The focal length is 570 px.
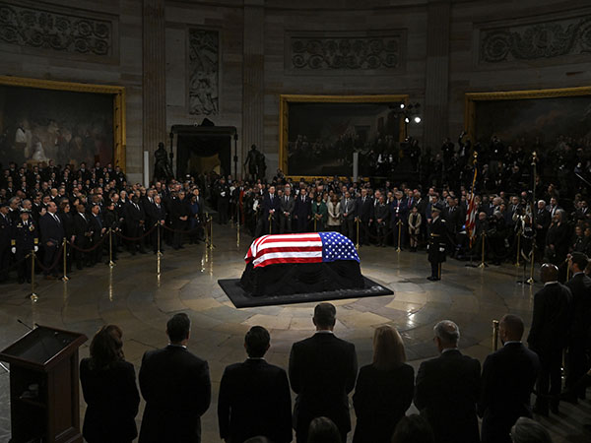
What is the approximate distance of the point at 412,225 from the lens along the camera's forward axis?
53.5 ft

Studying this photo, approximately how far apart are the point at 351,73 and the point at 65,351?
24326 millimetres

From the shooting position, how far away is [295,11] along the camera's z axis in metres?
27.2

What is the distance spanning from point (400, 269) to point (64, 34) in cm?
1779

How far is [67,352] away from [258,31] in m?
24.4

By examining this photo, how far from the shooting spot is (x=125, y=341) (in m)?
8.52

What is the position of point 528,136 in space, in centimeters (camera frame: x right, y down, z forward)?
(934, -341, 2287)

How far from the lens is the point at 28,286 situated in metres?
11.9

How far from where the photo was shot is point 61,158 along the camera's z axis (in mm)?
23786

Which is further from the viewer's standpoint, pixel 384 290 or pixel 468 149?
pixel 468 149

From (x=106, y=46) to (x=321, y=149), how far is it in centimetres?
1057

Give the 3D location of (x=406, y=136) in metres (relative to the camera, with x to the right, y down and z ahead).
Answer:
(5.07, -3.90, 26.17)

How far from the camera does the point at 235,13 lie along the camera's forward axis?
1061 inches

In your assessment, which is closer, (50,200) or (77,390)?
(77,390)

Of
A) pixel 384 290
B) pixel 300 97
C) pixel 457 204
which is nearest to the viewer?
pixel 384 290

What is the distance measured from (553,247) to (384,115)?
601 inches

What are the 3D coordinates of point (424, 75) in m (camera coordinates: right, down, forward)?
(5.85, -6.66, 26.02)

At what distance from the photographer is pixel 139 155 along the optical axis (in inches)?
1016

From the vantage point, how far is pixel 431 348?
8346 mm

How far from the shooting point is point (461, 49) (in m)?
25.1

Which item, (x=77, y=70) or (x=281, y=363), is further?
(x=77, y=70)

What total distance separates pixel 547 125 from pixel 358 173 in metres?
8.17

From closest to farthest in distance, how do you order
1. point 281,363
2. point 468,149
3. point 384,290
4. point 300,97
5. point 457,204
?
point 281,363, point 384,290, point 457,204, point 468,149, point 300,97
